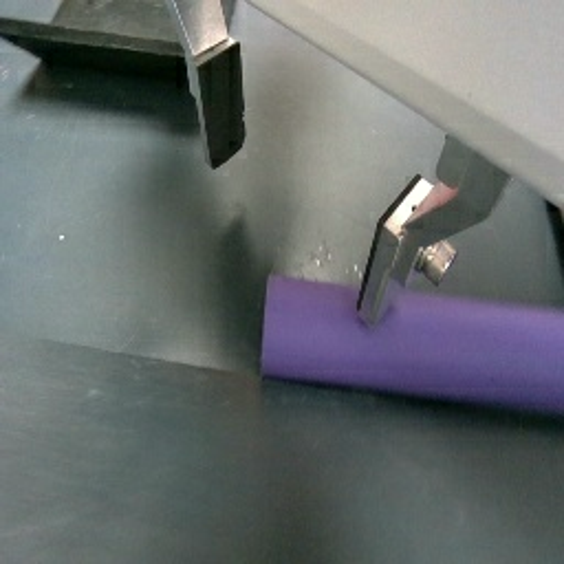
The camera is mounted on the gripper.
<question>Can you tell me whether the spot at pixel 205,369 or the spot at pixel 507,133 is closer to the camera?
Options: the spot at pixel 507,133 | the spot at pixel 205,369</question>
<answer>the spot at pixel 507,133</answer>
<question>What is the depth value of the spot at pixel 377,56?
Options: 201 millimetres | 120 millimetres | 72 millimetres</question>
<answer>72 millimetres</answer>
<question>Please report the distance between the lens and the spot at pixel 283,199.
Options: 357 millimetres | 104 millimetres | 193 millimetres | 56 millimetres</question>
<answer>193 millimetres</answer>
